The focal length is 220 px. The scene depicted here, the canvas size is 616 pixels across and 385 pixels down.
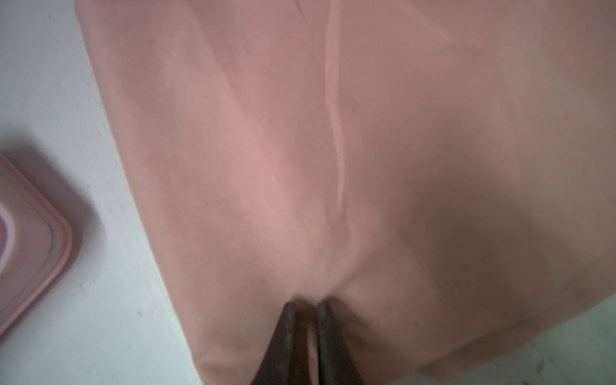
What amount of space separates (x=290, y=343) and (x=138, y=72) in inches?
5.75

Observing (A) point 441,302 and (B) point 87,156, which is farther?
(B) point 87,156

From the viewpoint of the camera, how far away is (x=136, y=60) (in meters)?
0.119

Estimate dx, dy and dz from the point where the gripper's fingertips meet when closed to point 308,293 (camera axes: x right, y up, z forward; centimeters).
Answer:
(0.2, 0.6, 0.3)

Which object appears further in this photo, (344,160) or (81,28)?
(81,28)

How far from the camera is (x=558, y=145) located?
0.331ft

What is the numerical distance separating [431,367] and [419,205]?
65mm

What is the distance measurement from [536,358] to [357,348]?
79 mm

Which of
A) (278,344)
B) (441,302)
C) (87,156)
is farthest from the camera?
(87,156)

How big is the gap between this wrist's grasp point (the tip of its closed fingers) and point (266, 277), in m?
0.022

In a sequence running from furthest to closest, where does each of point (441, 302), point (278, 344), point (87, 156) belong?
point (87, 156) → point (441, 302) → point (278, 344)

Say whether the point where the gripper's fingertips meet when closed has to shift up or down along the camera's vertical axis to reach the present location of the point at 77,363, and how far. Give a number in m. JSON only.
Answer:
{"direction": "down", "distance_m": 0.021}

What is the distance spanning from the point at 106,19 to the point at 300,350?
0.199 metres

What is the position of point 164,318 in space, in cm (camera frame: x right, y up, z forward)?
(-6.5, -5.6, 9.9)

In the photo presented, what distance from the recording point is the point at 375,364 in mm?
93

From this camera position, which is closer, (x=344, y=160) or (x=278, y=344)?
(x=278, y=344)

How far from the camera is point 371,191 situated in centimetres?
10.1

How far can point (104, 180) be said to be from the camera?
0.368 feet

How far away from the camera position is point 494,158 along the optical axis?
4.01 inches

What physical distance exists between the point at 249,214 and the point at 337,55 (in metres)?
0.088

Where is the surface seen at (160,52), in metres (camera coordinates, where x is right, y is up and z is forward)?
(-0.080, 0.070, 0.118)

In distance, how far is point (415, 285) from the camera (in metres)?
0.095

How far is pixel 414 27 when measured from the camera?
0.371 ft

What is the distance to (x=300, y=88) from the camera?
0.356 ft

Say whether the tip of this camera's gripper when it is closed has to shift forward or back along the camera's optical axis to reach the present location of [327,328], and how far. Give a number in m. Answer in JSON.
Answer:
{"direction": "back", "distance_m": 0.018}

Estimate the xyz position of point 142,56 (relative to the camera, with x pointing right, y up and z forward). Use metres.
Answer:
(-0.091, 0.068, 0.119)

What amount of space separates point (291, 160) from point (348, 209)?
1.36 inches
